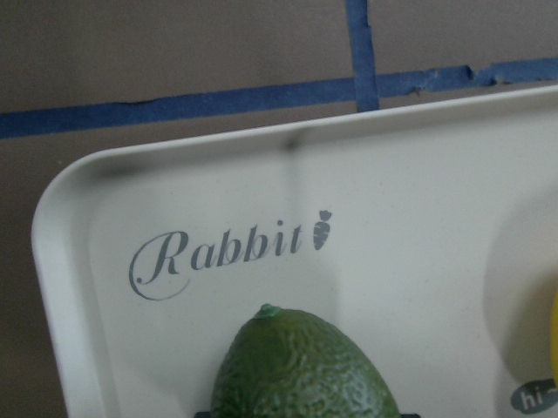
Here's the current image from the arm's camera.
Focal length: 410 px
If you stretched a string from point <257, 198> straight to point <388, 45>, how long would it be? 8.7 cm.
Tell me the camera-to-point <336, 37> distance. 17.2 cm.
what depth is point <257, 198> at 17.0 cm.
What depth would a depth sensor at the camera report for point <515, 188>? 18.2 cm.
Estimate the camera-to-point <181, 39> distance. 16.5 cm.
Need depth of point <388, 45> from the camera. 17.4 cm.
